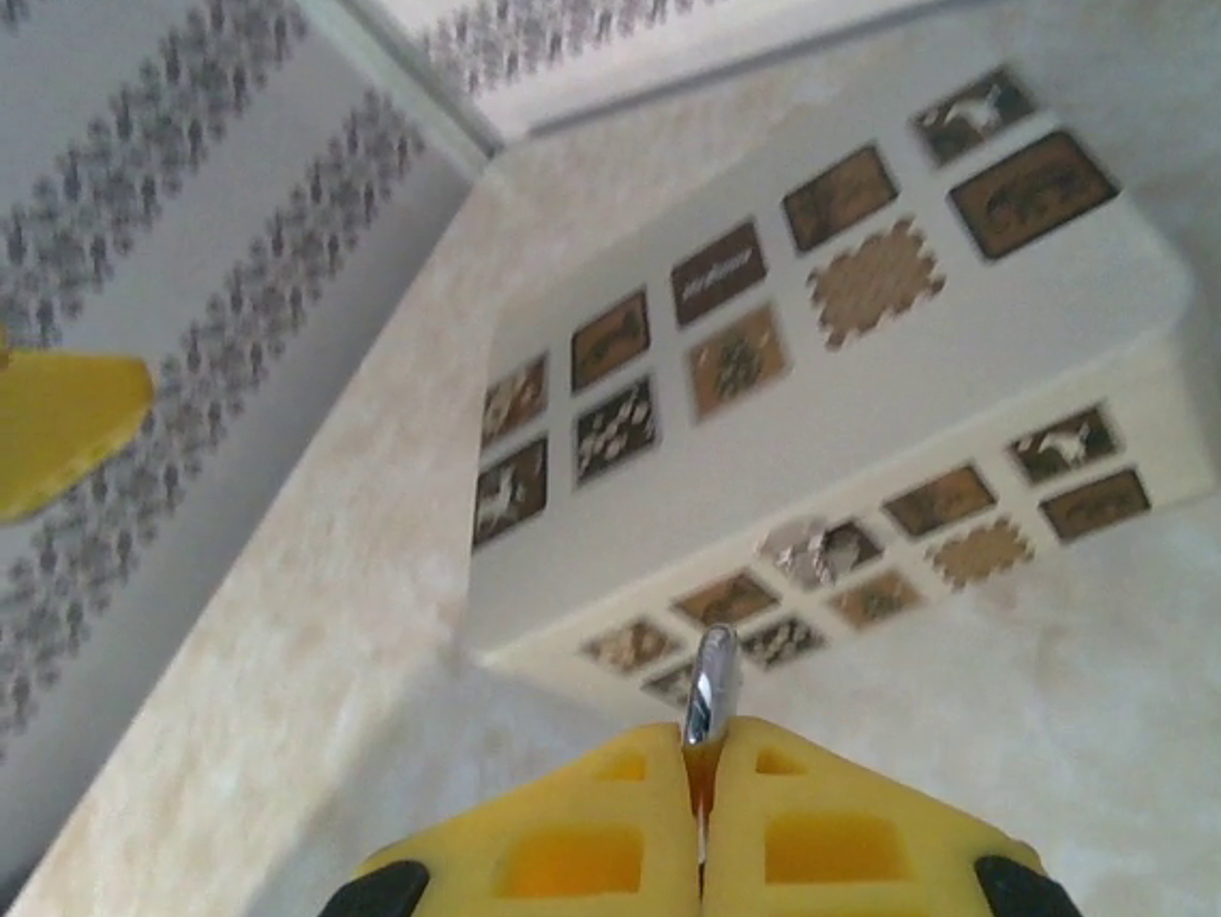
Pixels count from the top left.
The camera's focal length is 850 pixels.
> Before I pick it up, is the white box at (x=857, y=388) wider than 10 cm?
yes
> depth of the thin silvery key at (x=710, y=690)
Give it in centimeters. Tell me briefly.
Maybe 8.9 cm.
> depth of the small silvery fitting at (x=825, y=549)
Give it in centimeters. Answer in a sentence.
The camera is 25.1 cm from the small silvery fitting at (x=825, y=549).
